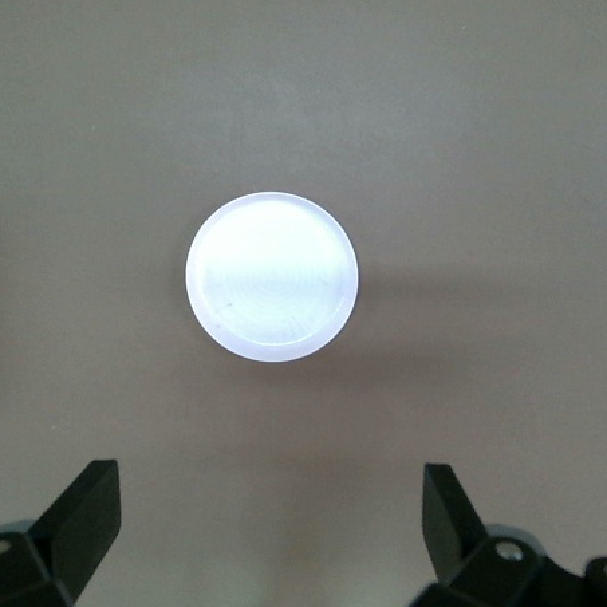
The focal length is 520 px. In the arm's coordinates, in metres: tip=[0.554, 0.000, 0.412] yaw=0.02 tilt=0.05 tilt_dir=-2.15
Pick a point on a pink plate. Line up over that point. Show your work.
Pink plate: at (274, 276)
Going straight down, the gripper lands at: (307, 282)
Offset right in the image ≈ -0.037 m
Offset up in the image ≈ 0.007 m
Image right, in the arm's axes = (cos(yaw), sin(yaw)) = (cos(0.02), sin(0.02)) = (1.000, 0.020)
Image up, in the arm's axes = (-sin(yaw), cos(yaw)) = (-0.020, 1.000)
Move = offset right × image right + offset up × image up = -0.037 × (1.000, 0.020) + 0.007 × (-0.020, 1.000) = (-0.037, 0.006) m
Target = tip + move = (0.554, 0.000) + (-0.037, 0.006) = (0.517, 0.006) m
Length of the move = √((-0.037)² + 0.006²) = 0.037 m
Lined up before the move (within 0.02 m)? 0.037 ≥ 0.02, so no
